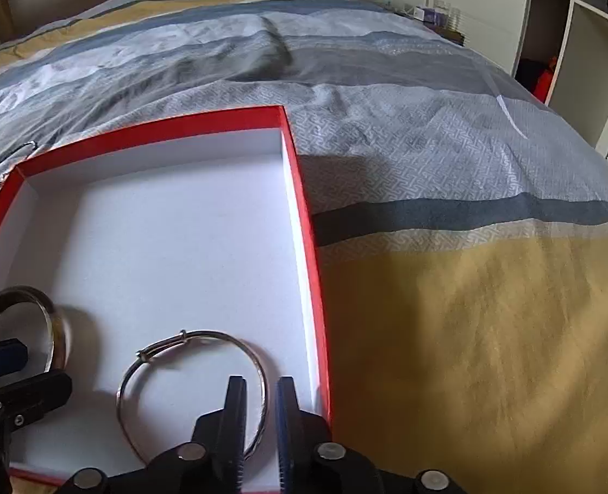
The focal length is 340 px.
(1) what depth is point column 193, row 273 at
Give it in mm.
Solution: 164 mm.
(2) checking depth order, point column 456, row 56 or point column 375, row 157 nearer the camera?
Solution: Point column 375, row 157.
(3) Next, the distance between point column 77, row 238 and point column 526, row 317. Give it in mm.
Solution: 269 mm.
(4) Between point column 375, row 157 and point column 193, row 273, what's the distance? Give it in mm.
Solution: 143 mm.
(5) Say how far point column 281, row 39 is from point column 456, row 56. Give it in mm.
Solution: 272 mm.
